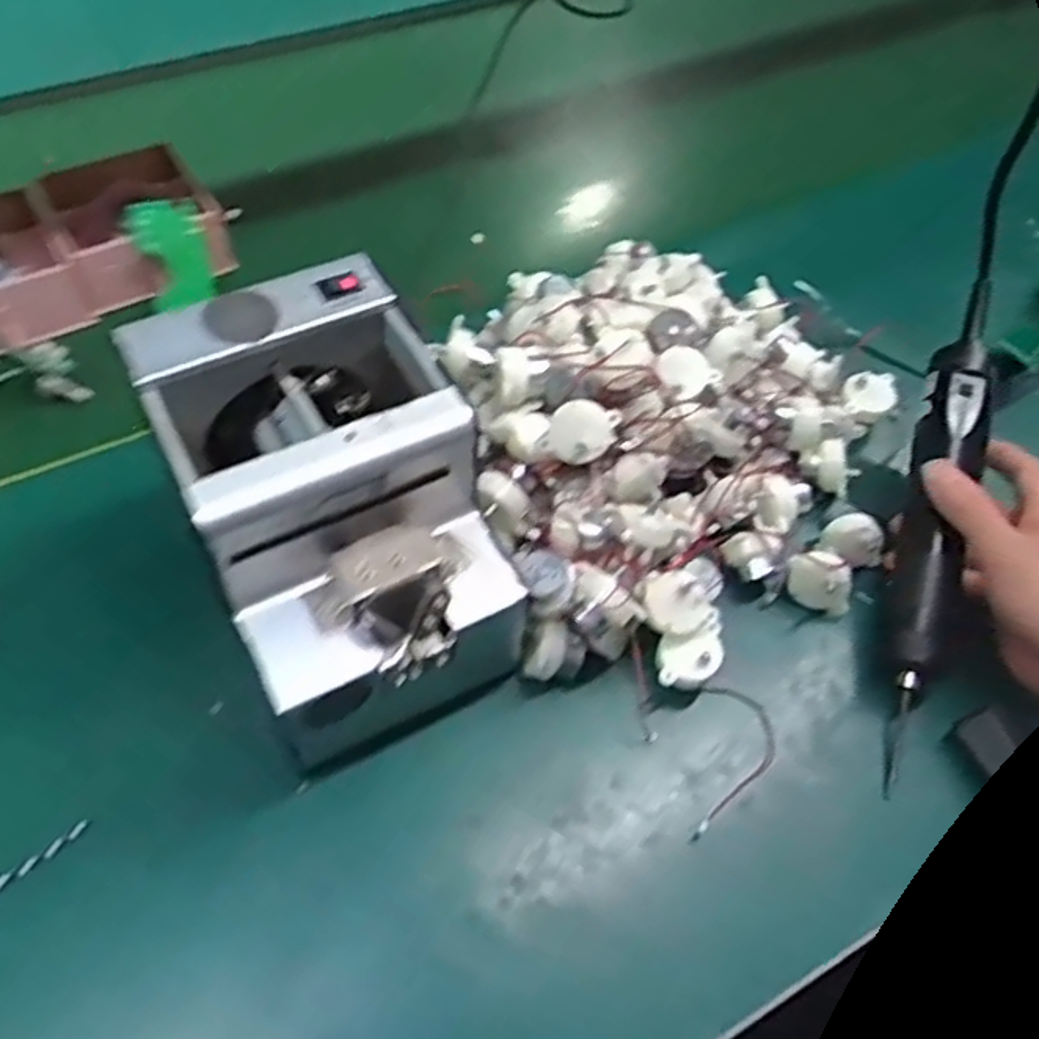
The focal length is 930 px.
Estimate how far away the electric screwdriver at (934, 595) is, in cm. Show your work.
Edges: (969, 339), (885, 796)
Real size across the line of sight: about 25.7 cm
Size in pixels = sqrt((969 - 885)^2 + (796 - 339)^2) = 465 px
Distance = focal length * real size / size in pixels = 930 * 25.7 / 465 = 51.4 cm
